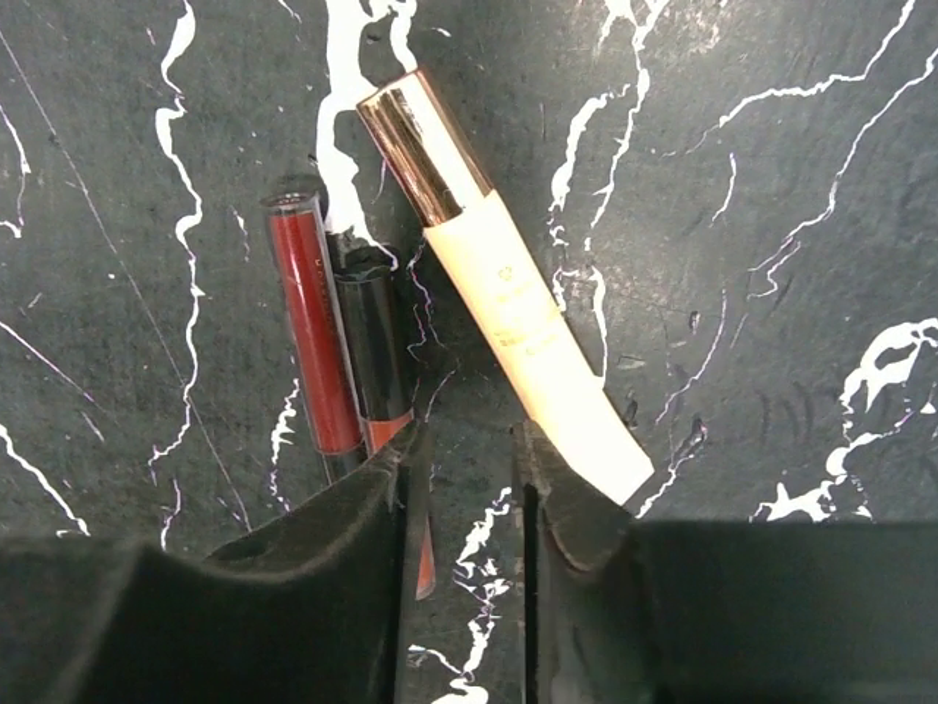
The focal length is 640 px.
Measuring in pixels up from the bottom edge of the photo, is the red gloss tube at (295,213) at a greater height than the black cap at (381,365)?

yes

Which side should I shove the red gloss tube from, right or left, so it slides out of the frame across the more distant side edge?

left

